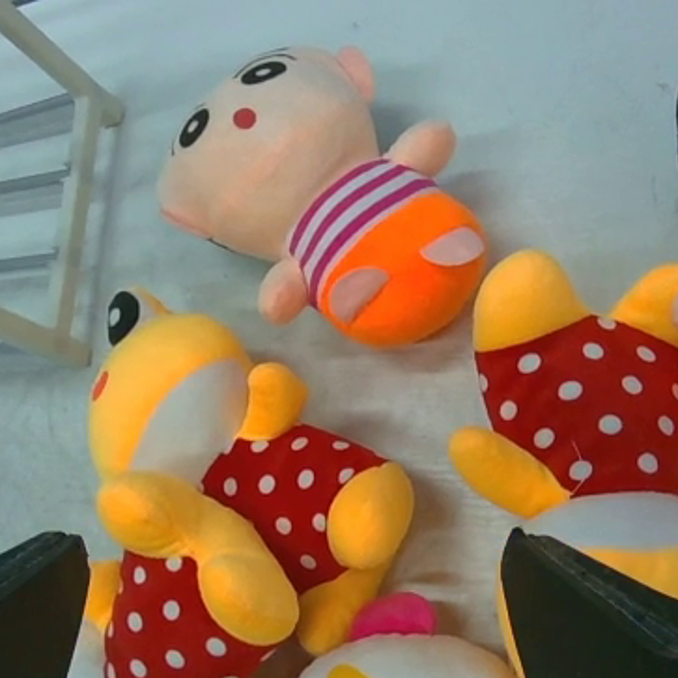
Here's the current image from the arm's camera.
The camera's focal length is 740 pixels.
The gripper must shift which way to line up with the red dotted dress seen at (587, 396), left or right? Use a full sentence. To bring the tool in line with the red dotted dress seen at (587, 396), nudge it right.
Find: distance between gripper tips and the yellow toy seen at (587, 456). Use inches. No need to be exact. Use a full sentence. The Euclidean distance from the gripper fingertips to the yellow toy seen at (587, 456) is 7 inches.
how far is the red dotted dress seen at (587, 396) in front of gripper along the direction its pointing
Use inches. No need to be exact. Use a full sentence. The fingertips would draw level with the red dotted dress seen at (587, 396) after a forward move of 4 inches.
